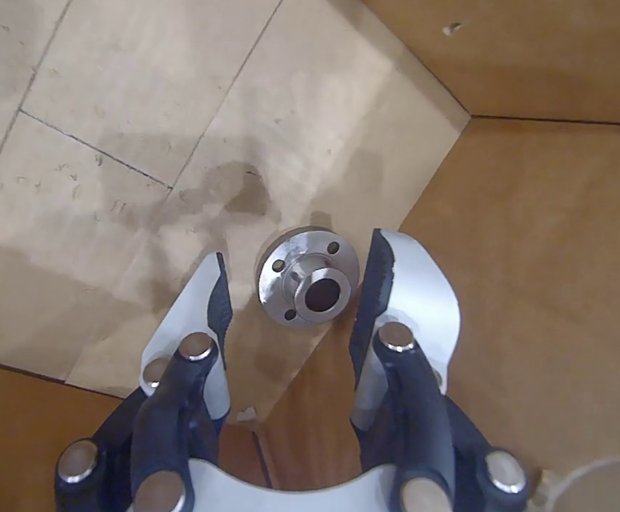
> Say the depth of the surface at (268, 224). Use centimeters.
About 17.1 cm.
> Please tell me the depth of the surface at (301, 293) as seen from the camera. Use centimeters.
Depth: 18.1 cm.
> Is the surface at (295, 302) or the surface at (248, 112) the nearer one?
Pretty sure it's the surface at (248, 112).
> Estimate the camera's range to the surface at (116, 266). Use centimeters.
Looks like 15.4 cm.
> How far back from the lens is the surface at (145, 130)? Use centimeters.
It's roughly 13.9 cm from the lens.
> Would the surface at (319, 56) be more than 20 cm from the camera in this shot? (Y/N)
N
